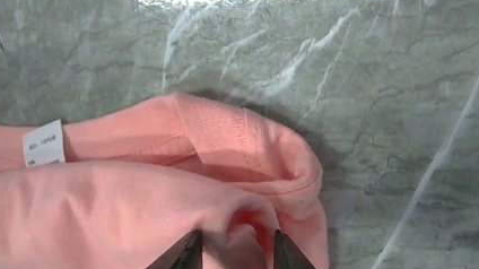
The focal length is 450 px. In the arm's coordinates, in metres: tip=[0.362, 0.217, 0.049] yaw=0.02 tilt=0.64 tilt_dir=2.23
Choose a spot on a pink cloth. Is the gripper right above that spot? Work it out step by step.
Pink cloth: at (2, 244)
Where the gripper would land: (238, 241)
Error right in the image ≈ -0.110 m
Error up in the image ≈ -0.022 m
Image right, in the arm's axes = (cos(yaw), sin(yaw)) = (cos(0.02), sin(0.02)) = (1.000, 0.020)
Image up, in the arm's axes = (-sin(yaw), cos(yaw)) = (-0.020, 1.000)
Move = error right · image right + error up · image up = -0.110 · (1.000, 0.020) + (-0.022) · (-0.020, 1.000) = (-0.110, -0.024) m
Target = tip + move = (0.362, 0.217) + (-0.110, -0.024) = (0.252, 0.193) m
Length of the move = √((-0.110)² + (-0.024)²) = 0.113 m
Lined up (within 0.02 m)? 0.113 ≥ 0.02, so no
